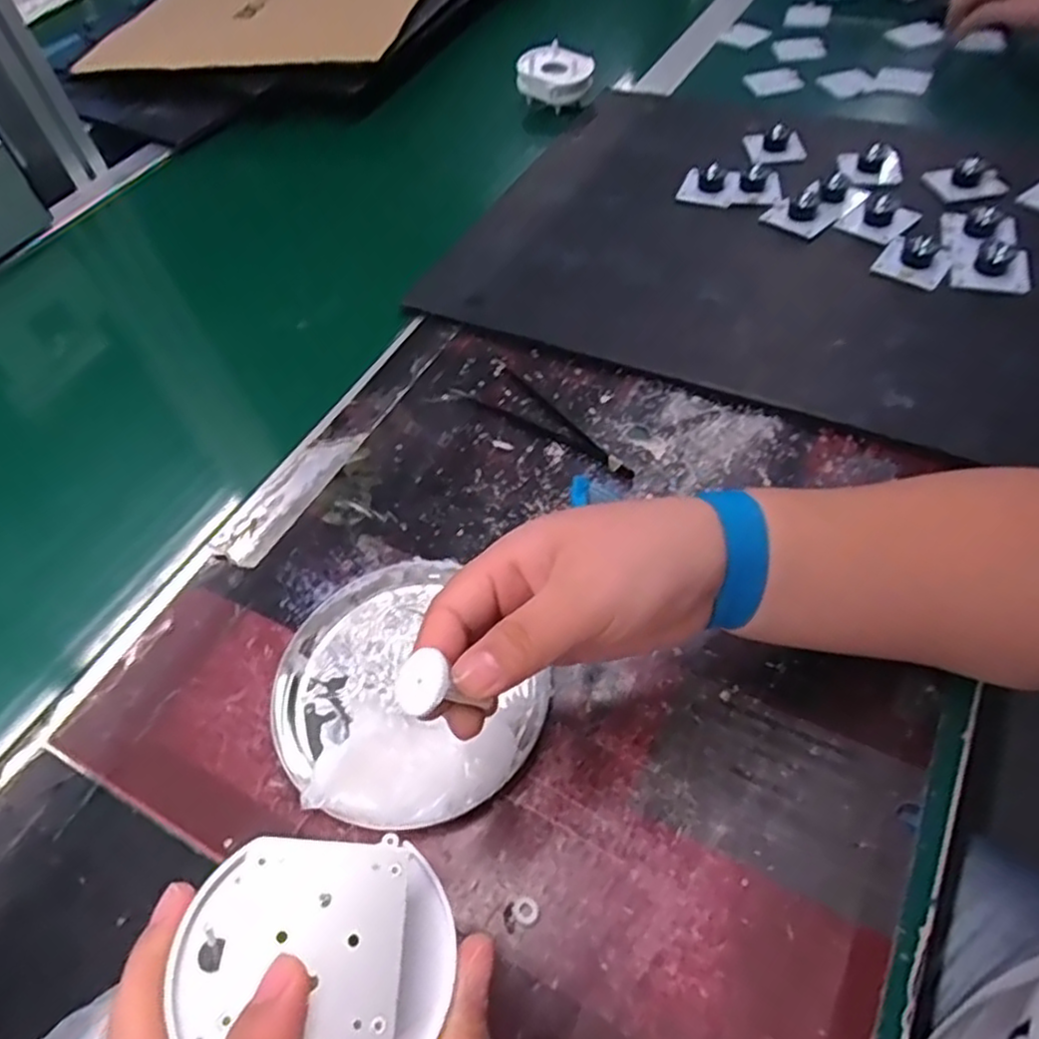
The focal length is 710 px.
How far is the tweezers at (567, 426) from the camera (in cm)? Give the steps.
Edge pixels: (469, 397), (632, 481)
Actual size parallel to the image plane ≈ 11.1 cm
Size in the image = √((632 - 469)² + (481 - 397)²) = 183 px
Depth = focal length × actual size / size in the image = 710 × 11.1 / 183 = 43.1 cm
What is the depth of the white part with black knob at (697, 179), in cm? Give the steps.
Edge pixels: (678, 188), (737, 188)
Actual size parallel to the image plane ≈ 4.6 cm
Size in the image = 737 - 678 = 59 px
Depth = focal length × actual size / size in the image = 710 × 4.6 / 59 = 55.4 cm
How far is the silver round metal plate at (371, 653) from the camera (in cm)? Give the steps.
Edge pixels: (273, 680), (552, 680)
Actual size parallel to the image plane ≈ 13.0 cm
Size in the image = 552 - 273 = 279 px
Depth = focal length × actual size / size in the image = 710 × 13.0 / 279 = 33.1 cm
